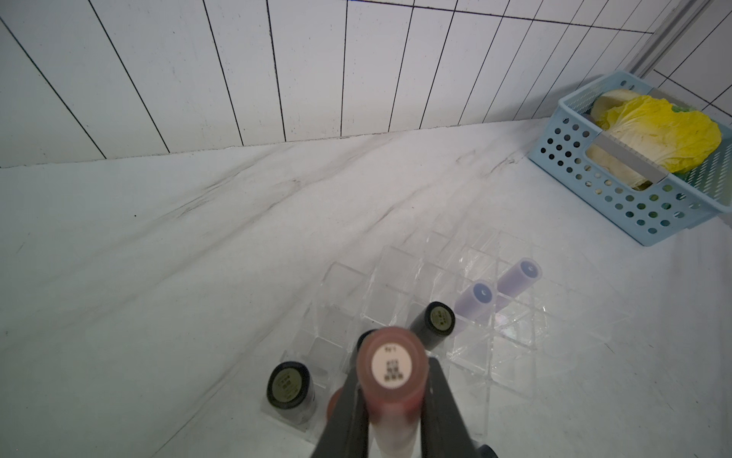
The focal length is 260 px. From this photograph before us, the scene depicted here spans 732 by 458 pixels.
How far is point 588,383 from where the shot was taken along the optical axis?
8.62 inches

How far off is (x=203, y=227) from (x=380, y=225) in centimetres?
16.5

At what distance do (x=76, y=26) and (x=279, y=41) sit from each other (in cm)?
15.2

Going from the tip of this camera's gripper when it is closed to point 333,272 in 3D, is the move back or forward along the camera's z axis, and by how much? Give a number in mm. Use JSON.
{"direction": "forward", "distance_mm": 135}

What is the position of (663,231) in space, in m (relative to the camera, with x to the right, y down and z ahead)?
(0.338, 0.001, 0.305)

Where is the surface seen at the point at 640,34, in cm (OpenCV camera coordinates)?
(45.5, -32.1, 44.8)

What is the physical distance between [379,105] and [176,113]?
23.7 cm

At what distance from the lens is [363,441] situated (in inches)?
2.87

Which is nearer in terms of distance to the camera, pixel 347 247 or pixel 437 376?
pixel 437 376

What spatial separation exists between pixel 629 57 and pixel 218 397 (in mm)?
770

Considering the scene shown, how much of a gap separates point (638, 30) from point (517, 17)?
0.942ft

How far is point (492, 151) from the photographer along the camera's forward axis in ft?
1.250

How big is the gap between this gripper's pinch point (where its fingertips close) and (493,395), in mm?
153

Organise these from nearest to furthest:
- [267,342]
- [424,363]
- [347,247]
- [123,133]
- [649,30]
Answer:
[424,363]
[267,342]
[347,247]
[123,133]
[649,30]

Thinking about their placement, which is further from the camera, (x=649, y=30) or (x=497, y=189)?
(x=649, y=30)

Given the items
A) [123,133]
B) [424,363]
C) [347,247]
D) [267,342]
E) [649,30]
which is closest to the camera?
[424,363]

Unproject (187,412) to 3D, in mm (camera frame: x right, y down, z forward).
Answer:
(-120, 106, 161)

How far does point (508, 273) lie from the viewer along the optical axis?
0.187 m

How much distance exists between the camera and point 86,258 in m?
0.199

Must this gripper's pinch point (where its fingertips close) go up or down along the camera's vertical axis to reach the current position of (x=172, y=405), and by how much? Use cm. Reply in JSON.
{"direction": "down", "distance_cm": 5.2}

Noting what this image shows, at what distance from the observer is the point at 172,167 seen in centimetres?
26.0

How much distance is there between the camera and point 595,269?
291mm

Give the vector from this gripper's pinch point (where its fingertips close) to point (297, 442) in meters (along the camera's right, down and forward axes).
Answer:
(-0.052, 0.075, 0.067)

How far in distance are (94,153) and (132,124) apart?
5.3 centimetres

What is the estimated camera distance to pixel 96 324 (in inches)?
6.97

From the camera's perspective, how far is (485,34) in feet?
1.117

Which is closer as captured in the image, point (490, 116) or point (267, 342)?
point (267, 342)
